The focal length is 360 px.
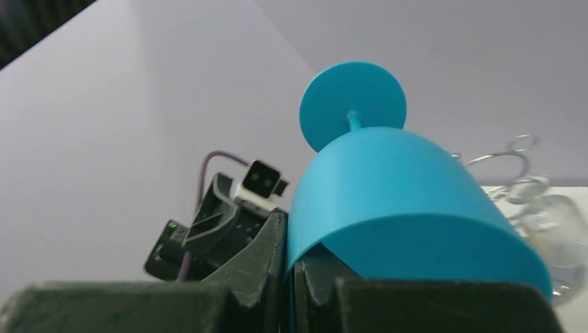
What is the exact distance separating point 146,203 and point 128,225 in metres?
0.061

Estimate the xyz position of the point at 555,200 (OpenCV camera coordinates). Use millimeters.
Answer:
(334, 43, 446)

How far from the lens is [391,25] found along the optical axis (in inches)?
29.04

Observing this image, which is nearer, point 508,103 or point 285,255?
point 285,255

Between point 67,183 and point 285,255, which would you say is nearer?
point 285,255

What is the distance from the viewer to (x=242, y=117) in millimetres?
918

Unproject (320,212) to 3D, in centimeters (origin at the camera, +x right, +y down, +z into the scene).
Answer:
(0.9, 1.6, 11.9)

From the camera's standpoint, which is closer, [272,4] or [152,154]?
[152,154]

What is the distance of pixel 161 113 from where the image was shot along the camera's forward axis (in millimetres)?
828

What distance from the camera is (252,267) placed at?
8.7 cm

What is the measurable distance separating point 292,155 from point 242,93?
8.30 inches

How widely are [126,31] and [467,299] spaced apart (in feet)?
3.027

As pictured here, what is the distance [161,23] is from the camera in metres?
0.838

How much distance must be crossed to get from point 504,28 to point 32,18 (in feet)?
10.720

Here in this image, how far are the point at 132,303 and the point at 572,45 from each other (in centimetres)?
71.2

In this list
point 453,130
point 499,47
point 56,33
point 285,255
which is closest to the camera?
point 285,255

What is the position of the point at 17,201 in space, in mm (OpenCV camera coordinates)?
(-552, 69, 698)

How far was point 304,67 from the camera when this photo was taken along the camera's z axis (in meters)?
1.002

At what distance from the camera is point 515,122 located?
0.721 m

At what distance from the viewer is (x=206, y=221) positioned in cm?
35.3

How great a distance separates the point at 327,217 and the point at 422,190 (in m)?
0.032

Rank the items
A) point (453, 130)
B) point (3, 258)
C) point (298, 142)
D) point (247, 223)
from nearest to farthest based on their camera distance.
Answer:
point (247, 223), point (3, 258), point (453, 130), point (298, 142)

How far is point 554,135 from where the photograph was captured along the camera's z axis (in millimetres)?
685
